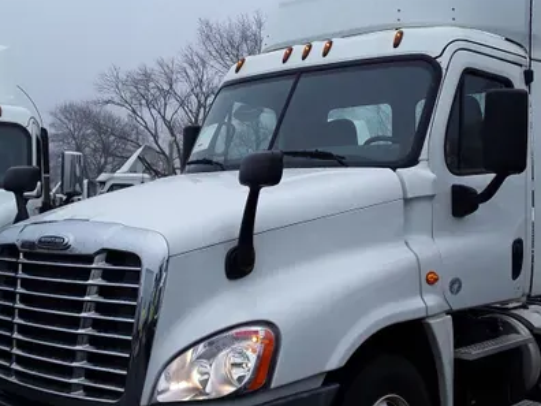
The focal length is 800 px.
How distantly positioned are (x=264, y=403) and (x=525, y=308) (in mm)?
2954

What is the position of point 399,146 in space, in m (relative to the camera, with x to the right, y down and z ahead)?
(0.73, -0.32, 4.49)

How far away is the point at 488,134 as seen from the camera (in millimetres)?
4227

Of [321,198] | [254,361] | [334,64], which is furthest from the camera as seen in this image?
[334,64]

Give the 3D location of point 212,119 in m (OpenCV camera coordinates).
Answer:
(-0.39, -0.57, 5.55)

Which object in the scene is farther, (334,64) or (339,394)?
(334,64)

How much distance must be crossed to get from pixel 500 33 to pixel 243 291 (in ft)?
9.44

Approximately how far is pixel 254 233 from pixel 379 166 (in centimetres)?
108

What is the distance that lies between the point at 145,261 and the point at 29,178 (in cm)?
261

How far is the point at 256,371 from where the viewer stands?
3326mm

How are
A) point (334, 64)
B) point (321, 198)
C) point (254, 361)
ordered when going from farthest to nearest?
point (334, 64) > point (321, 198) > point (254, 361)

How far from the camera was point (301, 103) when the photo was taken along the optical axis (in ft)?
16.3

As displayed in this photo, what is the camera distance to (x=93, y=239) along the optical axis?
11.9 feet

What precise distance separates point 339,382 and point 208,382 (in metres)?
0.68

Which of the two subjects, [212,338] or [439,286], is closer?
[212,338]

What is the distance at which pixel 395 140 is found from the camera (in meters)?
4.54

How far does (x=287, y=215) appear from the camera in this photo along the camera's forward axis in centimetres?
380

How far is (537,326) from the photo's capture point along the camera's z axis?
17.5 feet

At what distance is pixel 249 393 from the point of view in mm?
3329

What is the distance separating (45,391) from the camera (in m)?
3.76

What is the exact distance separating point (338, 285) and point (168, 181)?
1.55 meters

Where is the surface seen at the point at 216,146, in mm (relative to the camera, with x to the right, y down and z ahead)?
(-350, -365, 5296)

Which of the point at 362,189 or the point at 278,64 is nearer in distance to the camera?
the point at 362,189
